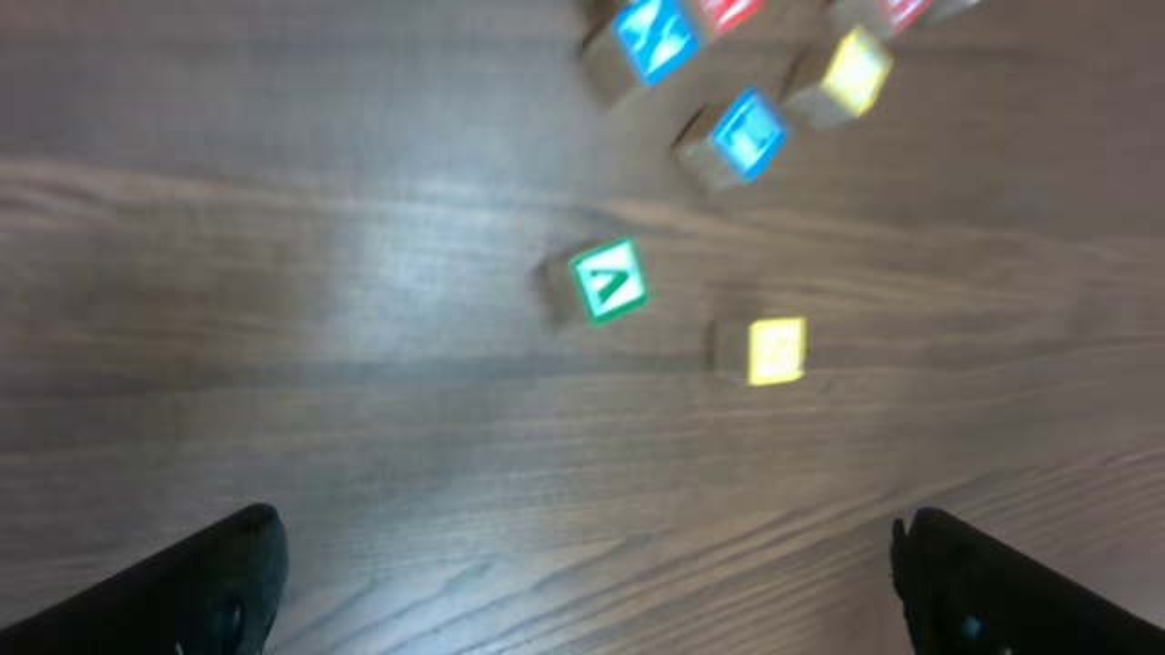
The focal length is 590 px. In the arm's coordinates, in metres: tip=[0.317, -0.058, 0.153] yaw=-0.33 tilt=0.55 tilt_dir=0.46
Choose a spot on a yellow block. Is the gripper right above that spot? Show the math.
Yellow block: at (774, 335)
Going straight down, the gripper lands at: (427, 382)
Error right in the image ≈ 0.152 m
Error up in the image ≈ 0.018 m
Image right, in the arm's axes = (cos(yaw), sin(yaw)) = (cos(-0.33), sin(-0.33)) = (0.946, -0.324)
Image up, in the arm's axes = (-sin(yaw), cos(yaw)) = (0.324, 0.946)
Move = error right × image right + error up × image up = 0.152 × (0.946, -0.324) + 0.018 × (0.324, 0.946) = (0.150, -0.032) m
New position = tip + move = (0.317, -0.058) + (0.150, -0.032) = (0.467, -0.090) m
Length of the move = √(0.150² + (-0.032)²) = 0.153 m
Lined up (within 0.02 m)? 0.153 ≥ 0.02, so no
